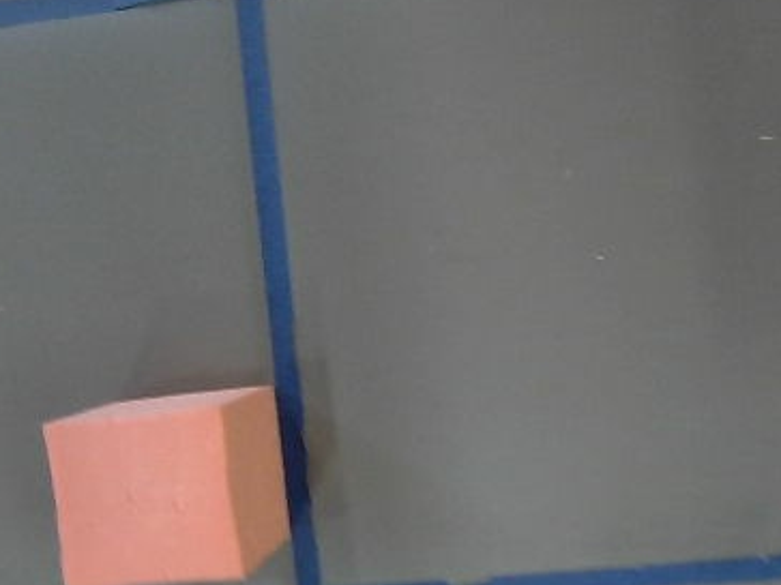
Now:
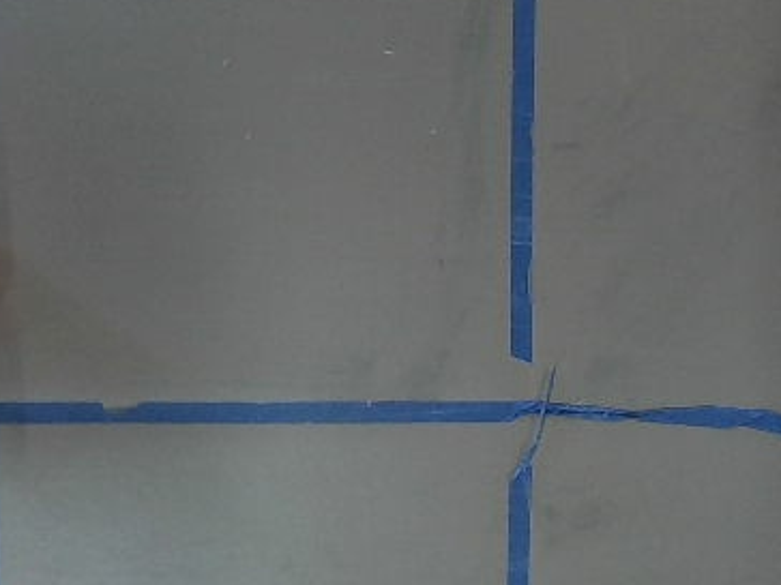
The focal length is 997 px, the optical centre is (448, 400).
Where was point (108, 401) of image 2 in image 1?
[453, 579]
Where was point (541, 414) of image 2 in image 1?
out of view
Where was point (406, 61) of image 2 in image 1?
out of view
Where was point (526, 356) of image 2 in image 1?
out of view
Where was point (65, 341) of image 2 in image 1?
[400, 514]
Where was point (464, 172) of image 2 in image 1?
out of view
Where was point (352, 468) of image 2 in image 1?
out of view
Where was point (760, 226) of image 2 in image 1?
out of view
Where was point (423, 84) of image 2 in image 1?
out of view
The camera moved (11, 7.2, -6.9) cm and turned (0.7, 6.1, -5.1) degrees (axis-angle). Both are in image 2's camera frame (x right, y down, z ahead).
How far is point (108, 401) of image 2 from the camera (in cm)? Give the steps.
In image 1: (453, 579)
Lens distortion: small
Without the rotation = (453, 579) rotated by (-0.7, -6.1, 5.1) degrees = (330, 588)
Disparity in x = 330 - 108 = 222 px
Pixels from centre = 330 - 448 = -118 px
Depth = (focal length · move right - pixels from centre · move ahead) / disparity = (997 · 11 - (-118) · (-6.9)) / 222 = (10967 - 814.2) / 222 = 10152.8 / 222 = 45.7 cm
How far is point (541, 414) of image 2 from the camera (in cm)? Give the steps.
In image 1: out of view, so can't triangulate
Depth ≈ 45.9 cm
